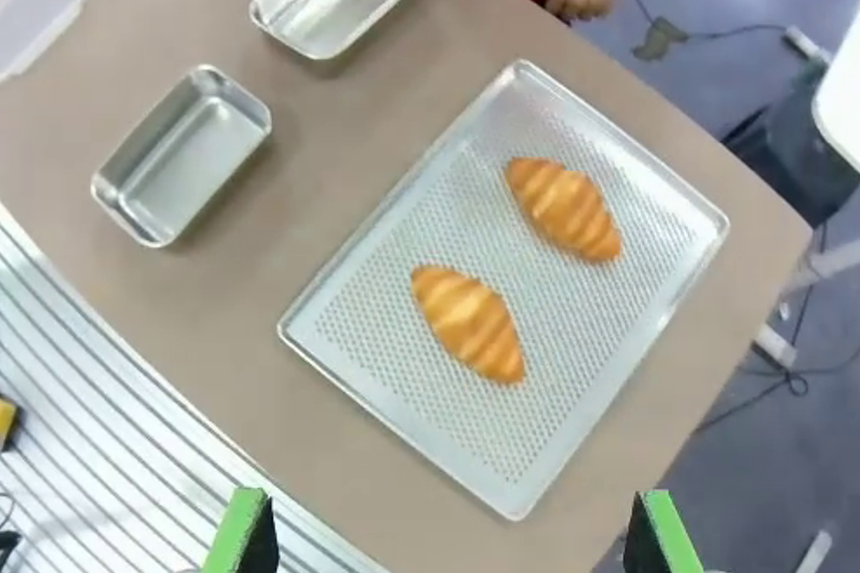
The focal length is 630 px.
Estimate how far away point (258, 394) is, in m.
0.604
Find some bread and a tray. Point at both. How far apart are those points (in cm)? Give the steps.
Bread: pixel (470, 319), depth ≈ 58.0 cm
Tray: pixel (589, 319), depth ≈ 64.0 cm
Gap across the image ≈ 12.4 cm
Depth gap = 64.0 - 58.0 = 6.0 cm
Total distance = √(gap across the image² + depth gap²) = √(12.4² + 6.0²) = 13.8 cm
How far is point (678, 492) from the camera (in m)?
1.505
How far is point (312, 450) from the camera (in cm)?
60.0
